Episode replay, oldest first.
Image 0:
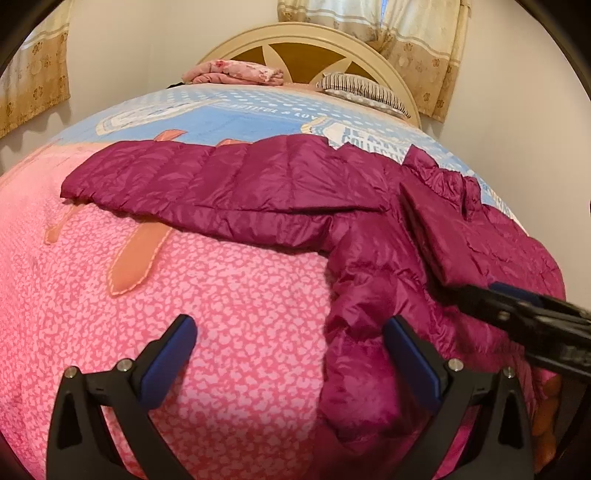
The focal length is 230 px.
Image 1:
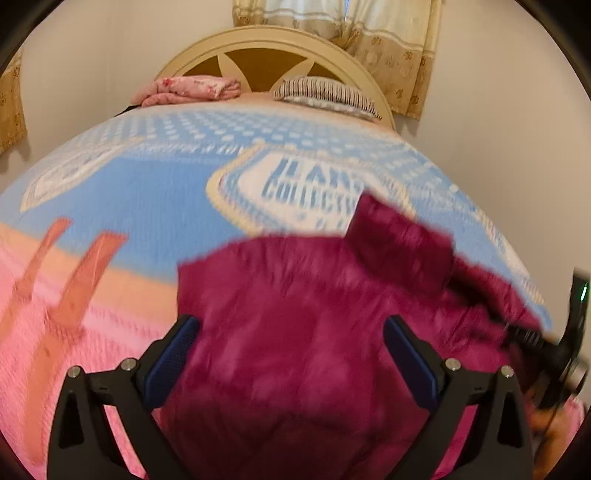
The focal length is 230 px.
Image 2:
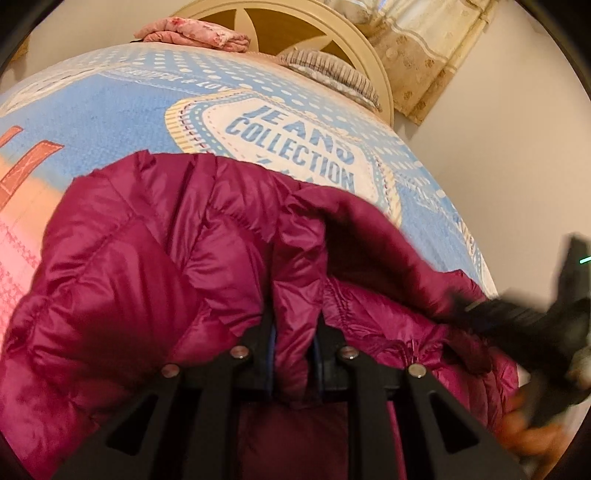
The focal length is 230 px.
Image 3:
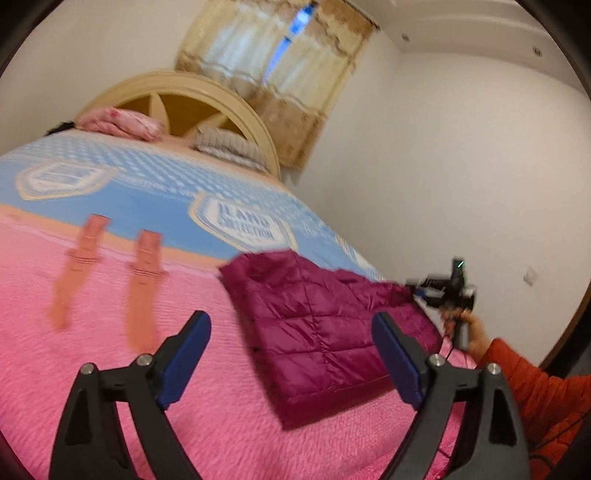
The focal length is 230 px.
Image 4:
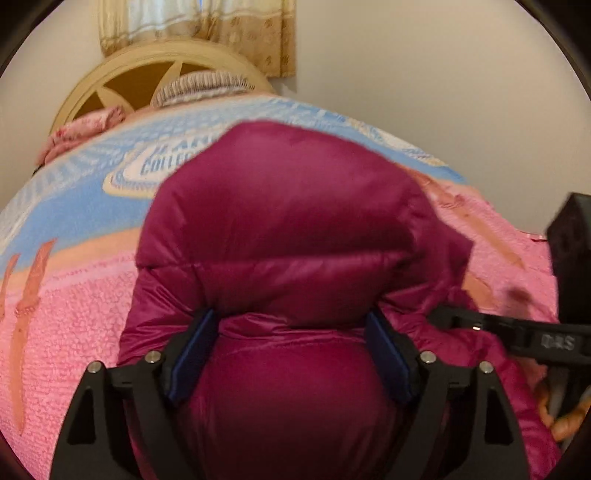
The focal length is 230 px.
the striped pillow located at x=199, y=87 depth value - 100.3 cm
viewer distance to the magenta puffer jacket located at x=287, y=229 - 9.5 cm
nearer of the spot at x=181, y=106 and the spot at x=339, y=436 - the spot at x=339, y=436
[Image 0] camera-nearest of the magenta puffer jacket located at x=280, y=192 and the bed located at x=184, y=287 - the bed
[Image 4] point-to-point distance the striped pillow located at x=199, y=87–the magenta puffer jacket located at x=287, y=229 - 142.9 cm
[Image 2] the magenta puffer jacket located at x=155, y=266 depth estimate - 7.7 cm
